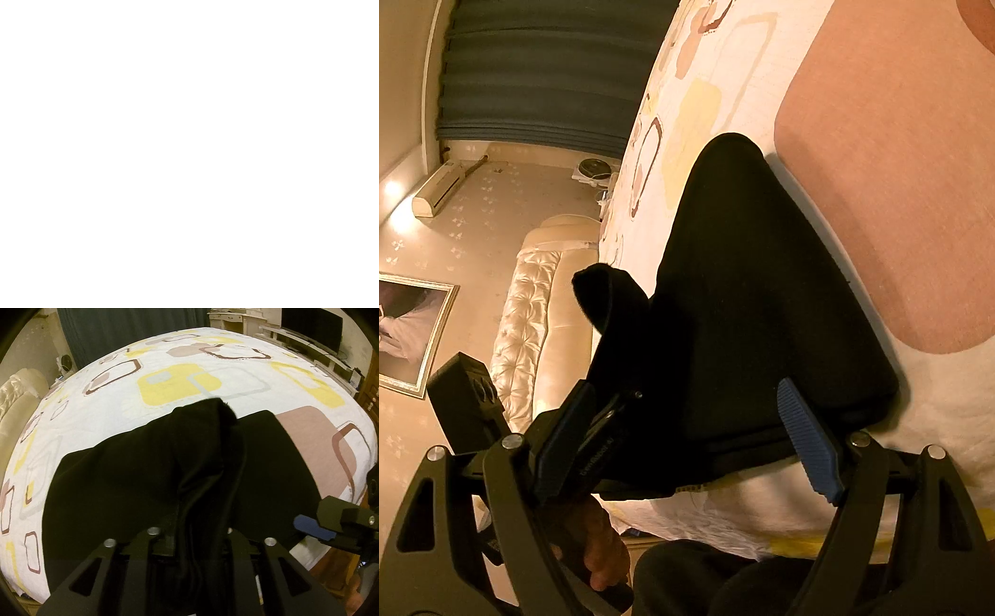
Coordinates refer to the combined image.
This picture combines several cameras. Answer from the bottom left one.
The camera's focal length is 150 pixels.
Input: depth of the cloth near column 213, row 450
Report lengths in mm. Return JSON.
Output: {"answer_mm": 119}
Input: how far away is the patterned bed sheet near column 165, row 379 from the camera in this shot
Report lengths in mm. Return JSON.
Output: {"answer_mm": 321}
Input: The surface at column 173, row 417 is how far from the camera? Report lengths in mm. Return JSON.
Output: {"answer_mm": 131}
